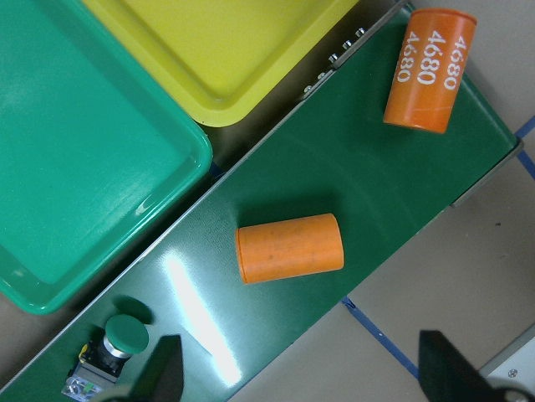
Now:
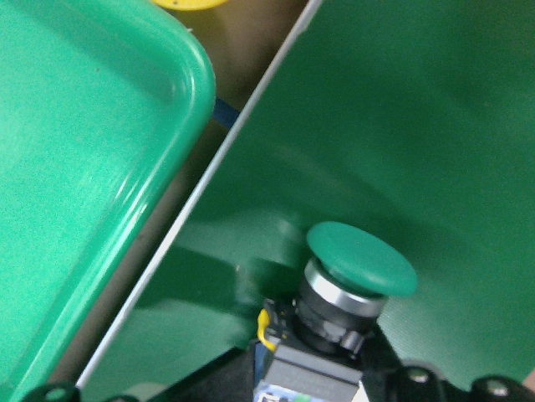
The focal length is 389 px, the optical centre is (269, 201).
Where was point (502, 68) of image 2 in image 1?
[326, 189]
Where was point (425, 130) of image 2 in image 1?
[292, 206]
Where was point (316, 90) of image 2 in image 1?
[251, 180]
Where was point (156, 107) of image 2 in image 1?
[180, 159]
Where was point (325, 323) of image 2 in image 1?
moved
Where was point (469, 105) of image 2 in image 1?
[311, 200]
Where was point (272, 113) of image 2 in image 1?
[231, 184]
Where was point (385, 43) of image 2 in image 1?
[282, 169]
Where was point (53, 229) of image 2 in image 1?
[108, 206]
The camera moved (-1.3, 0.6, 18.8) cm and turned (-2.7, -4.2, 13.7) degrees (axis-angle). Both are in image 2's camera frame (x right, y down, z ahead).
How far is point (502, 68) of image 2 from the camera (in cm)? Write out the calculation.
Same point in image 1: (326, 189)
Lens distortion: small
Corrected for the turn = (326, 189) rotated by (2.7, 4.2, -13.7) degrees = (349, 154)
Disparity in x = 349 − 502 = -153 px
Pixels from centre = 349 − 269 = 80 px
Depth = (focal length × move right − pixels from centre × move ahead) / disparity = (389 × (-1.3) − 80 × 18.8) / (-153) = (-505.7 − 1504) / (-153) = -2009.7 / (-153) = 13.1 cm
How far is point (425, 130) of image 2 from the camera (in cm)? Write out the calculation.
Same point in image 1: (292, 206)
Lens distortion: small
Corrected for the turn = (292, 206) rotated by (2.7, 4.2, -13.7) degrees = (319, 179)
Disparity in x = 319 − 425 = -106 px
Pixels from centre = 319 − 269 = 50 px
Depth = (focal length × move right − pixels from centre × move ahead) / disparity = (389 × (-1.3) − 50 × 18.8) / (-106) = (-505.7 − 940) / (-106) = -1445.7 / (-106) = 13.6 cm
